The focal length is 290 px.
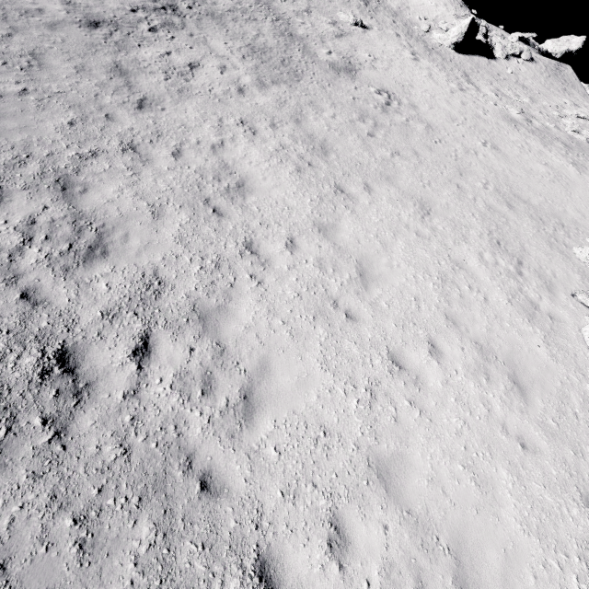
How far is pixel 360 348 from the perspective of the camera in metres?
6.24

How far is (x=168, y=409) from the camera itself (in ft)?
15.1

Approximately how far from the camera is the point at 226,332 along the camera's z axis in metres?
5.66

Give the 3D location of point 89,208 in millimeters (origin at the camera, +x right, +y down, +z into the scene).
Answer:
(-4289, -1802, 6168)

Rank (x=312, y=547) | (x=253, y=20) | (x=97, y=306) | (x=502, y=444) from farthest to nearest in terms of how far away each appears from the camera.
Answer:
(x=253, y=20), (x=502, y=444), (x=97, y=306), (x=312, y=547)

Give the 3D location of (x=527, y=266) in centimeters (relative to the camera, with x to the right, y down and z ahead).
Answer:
(730, -88, 922)

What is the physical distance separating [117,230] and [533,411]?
9573mm

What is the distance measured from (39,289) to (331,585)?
20.7 ft

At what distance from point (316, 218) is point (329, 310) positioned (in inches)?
120

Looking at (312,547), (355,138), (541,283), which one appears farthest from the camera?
(355,138)

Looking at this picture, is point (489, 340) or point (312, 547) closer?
point (312, 547)

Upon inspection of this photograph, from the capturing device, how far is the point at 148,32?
11562mm

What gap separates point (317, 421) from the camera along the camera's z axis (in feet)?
17.0

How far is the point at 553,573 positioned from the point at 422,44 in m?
33.3

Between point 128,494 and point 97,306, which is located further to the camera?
point 97,306

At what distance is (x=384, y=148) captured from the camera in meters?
11.8

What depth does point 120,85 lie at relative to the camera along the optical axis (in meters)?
8.95

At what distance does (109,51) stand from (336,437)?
1341 cm

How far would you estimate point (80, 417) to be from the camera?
4121 mm

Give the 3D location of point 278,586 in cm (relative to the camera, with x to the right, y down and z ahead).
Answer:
(-21, 378, 381)

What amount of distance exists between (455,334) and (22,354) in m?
8.30

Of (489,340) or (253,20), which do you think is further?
(253,20)

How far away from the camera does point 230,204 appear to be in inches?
305
